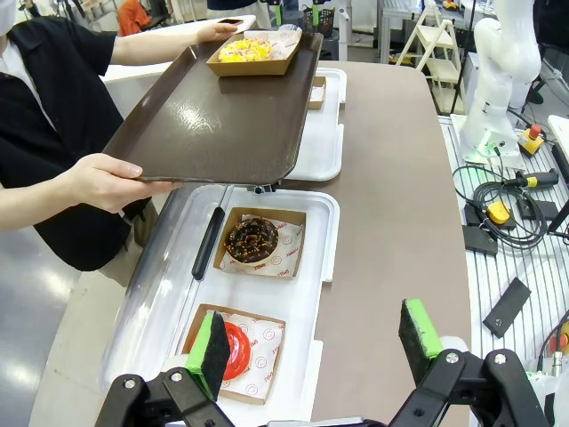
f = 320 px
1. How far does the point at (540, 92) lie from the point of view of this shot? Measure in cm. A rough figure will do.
224 cm
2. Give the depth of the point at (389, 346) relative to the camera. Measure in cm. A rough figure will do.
45 cm
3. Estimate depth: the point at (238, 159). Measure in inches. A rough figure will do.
15 in
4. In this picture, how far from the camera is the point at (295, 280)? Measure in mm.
523 mm
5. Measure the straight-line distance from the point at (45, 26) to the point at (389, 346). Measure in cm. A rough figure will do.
84 cm
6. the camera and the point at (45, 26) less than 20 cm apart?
no
